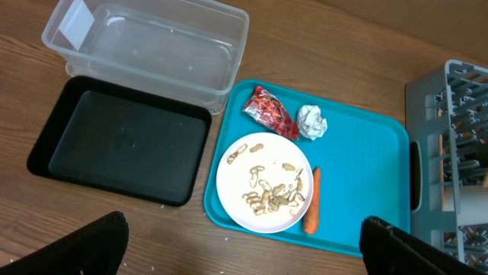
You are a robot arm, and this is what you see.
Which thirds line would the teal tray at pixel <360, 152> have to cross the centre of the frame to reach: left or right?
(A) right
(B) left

B

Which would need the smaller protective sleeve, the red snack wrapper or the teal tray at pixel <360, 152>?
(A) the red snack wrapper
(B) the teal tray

A

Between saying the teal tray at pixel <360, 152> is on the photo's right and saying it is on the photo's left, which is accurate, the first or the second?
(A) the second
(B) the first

B

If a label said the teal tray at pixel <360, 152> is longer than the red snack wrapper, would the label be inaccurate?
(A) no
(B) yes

A

